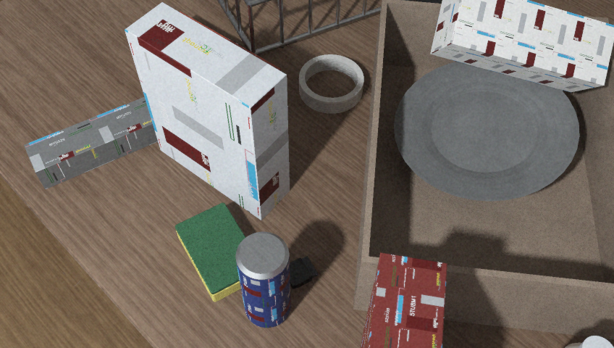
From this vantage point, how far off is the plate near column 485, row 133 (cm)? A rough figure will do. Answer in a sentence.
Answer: The plate near column 485, row 133 has a depth from the camera of 83 centimetres.
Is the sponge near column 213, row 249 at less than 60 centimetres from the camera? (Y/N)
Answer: N
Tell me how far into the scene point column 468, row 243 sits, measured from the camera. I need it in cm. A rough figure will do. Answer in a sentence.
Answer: Point column 468, row 243 has a depth from the camera of 79 centimetres.
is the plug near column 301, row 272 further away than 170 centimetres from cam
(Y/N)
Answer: N
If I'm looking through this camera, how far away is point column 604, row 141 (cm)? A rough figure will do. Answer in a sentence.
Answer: Seen from the camera, point column 604, row 141 lies at a depth of 80 centimetres.
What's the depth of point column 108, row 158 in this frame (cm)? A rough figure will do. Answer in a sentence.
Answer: From the lens, point column 108, row 158 is about 85 centimetres away.
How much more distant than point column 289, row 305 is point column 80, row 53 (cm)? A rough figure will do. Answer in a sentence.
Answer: The distance from the camera to point column 80, row 53 exceeds that to point column 289, row 305 by 26 centimetres.
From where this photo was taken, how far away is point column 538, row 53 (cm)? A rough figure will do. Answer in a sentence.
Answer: The photo places point column 538, row 53 at a depth of 76 centimetres.
